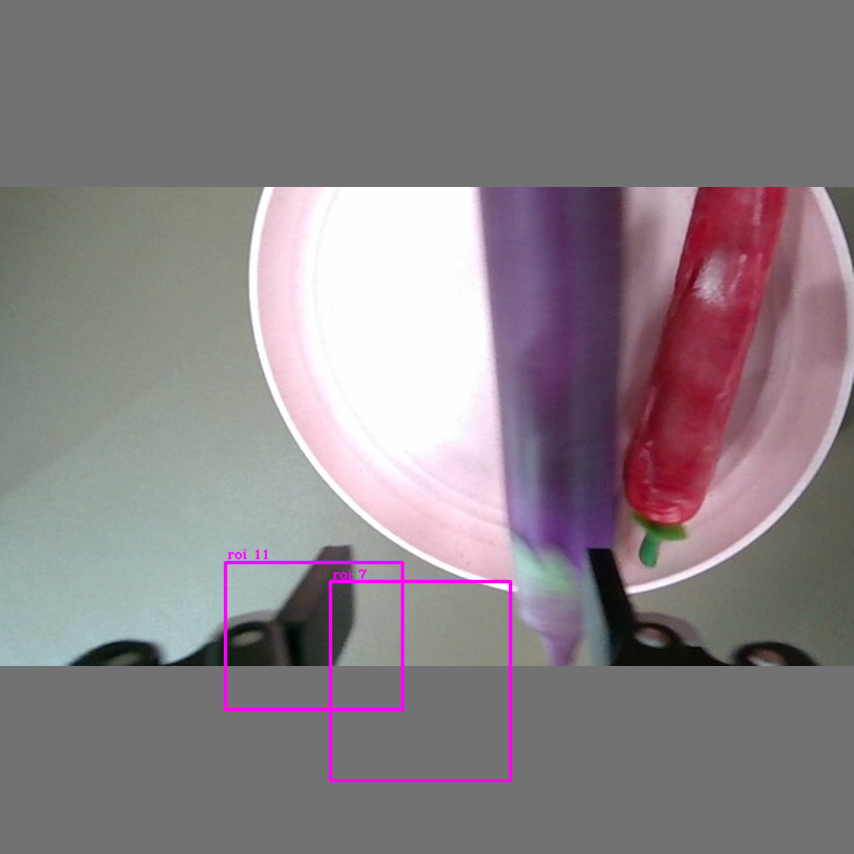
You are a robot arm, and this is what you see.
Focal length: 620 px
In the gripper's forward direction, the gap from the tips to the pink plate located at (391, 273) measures 6.4cm.
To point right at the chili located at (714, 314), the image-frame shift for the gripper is up.
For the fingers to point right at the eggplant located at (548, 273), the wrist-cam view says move up.
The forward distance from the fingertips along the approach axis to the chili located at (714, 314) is 1.6cm.
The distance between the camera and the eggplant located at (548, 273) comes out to 15.7cm.
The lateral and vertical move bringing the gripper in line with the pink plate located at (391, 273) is 3.1cm left and 8.2cm up.
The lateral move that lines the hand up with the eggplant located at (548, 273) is 2.1cm right.
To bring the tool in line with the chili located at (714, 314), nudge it right.
